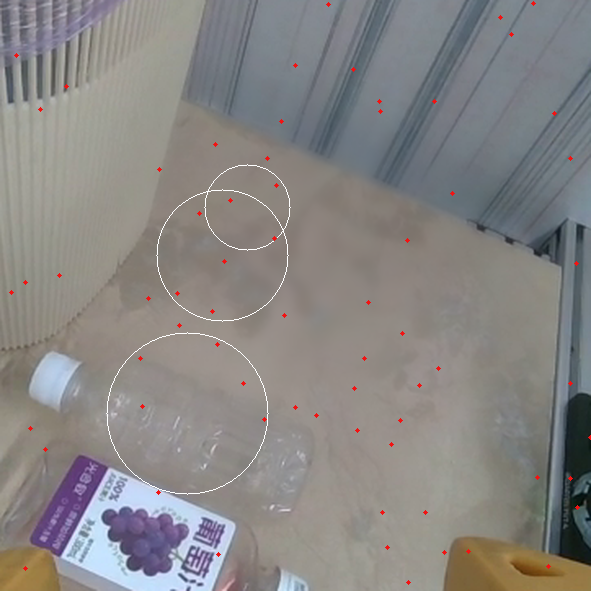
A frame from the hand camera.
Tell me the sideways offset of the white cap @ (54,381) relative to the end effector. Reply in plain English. 10.8 cm to the left or so.
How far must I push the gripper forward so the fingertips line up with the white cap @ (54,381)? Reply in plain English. Still 24.0 cm.
